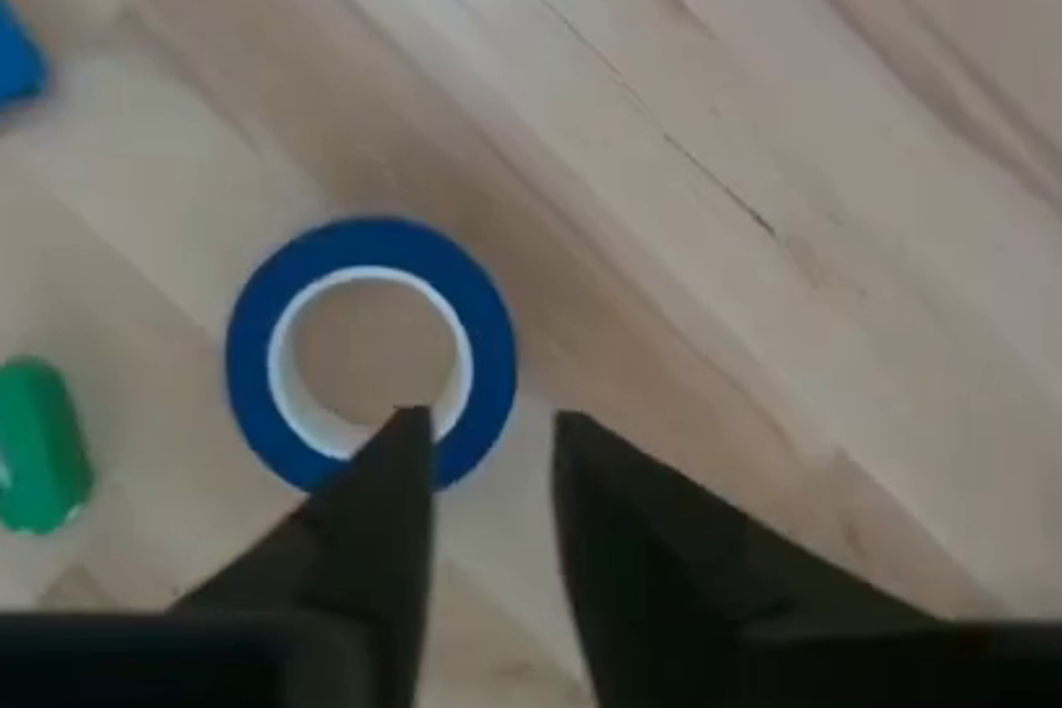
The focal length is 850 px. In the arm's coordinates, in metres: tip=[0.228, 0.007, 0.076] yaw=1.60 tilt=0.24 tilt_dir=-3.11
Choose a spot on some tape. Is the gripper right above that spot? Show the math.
Tape: pixel (368, 248)
Going straight down, the gripper lands at: (467, 344)
Gap right in the image ≈ -0.021 m
Gap up in the image ≈ 0.021 m
Image right, in the arm's axes = (cos(yaw), sin(yaw)) = (cos(1.60), sin(1.60)) = (-0.029, 1.000)
Image up, in the arm's axes = (-sin(yaw), cos(yaw)) = (-1.000, -0.029)
Move = gap right × image right + gap up × image up = -0.021 × (-0.029, 1.000) + 0.021 × (-1.000, -0.029) = (-0.020, -0.022) m
Target = tip + move = (0.228, 0.007) + (-0.020, -0.022) = (0.208, -0.015) m
Length of the move = √((-0.020)² + (-0.022)²) = 0.030 m
Lined up (within 0.02 m)? 0.030 ≥ 0.02, so no
